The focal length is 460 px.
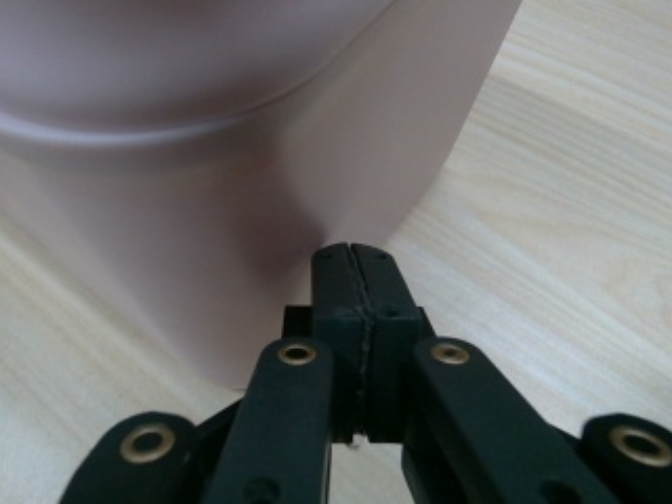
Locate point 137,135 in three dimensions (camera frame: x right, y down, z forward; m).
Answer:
(-0.024, -0.014, 0.054)

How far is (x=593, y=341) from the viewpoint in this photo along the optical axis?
0.176m

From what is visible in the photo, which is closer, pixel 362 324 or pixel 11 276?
pixel 362 324

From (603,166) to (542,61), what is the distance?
0.076 meters

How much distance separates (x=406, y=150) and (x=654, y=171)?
0.161 m

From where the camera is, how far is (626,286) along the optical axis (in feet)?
0.620

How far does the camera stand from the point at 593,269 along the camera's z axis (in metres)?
0.192

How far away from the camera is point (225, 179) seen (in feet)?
0.208

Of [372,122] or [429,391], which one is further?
[372,122]

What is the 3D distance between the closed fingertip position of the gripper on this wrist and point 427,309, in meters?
0.073

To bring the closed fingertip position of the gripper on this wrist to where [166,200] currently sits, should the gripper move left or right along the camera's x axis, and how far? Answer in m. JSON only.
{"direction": "left", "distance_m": 0.026}

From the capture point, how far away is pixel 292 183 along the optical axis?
7.4cm

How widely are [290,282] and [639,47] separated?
281 millimetres

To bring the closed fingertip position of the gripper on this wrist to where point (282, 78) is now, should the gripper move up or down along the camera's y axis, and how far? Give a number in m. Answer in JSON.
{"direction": "up", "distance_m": 0.028}

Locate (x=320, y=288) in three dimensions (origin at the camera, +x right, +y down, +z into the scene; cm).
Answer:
(-0.3, 0.7, 8.7)

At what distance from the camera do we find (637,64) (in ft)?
0.868

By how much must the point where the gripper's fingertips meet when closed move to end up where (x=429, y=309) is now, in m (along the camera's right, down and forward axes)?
(0.033, 0.016, 0.063)

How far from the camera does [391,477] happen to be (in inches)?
5.72

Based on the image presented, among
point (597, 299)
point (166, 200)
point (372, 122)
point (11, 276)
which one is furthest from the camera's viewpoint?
point (597, 299)

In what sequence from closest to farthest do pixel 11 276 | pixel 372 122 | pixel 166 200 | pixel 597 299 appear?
pixel 166 200 < pixel 372 122 < pixel 11 276 < pixel 597 299

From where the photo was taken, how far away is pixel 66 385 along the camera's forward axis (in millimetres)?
146

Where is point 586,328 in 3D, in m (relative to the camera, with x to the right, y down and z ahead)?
(0.095, 0.029, 0.178)

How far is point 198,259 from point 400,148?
6.4 cm

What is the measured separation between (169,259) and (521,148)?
0.642 ft

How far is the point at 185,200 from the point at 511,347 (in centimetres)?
14.4

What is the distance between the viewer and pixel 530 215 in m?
0.203

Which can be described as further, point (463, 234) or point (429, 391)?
point (463, 234)
